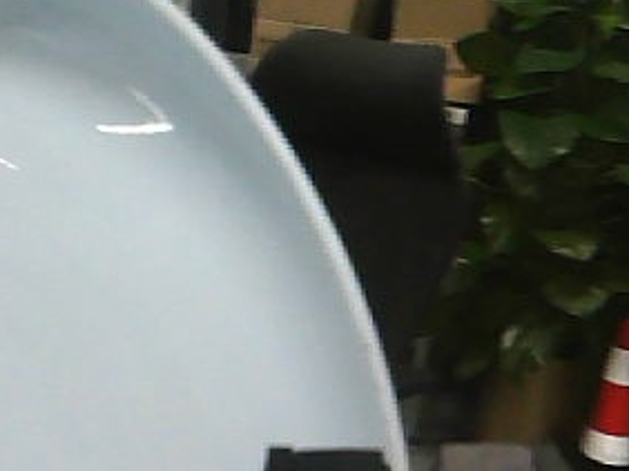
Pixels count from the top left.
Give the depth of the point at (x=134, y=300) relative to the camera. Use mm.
It's 156 millimetres away.
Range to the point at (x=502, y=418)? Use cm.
277.8 centimetres from the camera.
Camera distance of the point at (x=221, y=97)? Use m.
Approximately 0.143 metres.
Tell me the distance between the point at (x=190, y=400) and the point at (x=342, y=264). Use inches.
Close to 1.2 inches.
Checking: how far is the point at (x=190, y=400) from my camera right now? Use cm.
15.1 centimetres from the camera.
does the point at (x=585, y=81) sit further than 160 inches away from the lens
No.
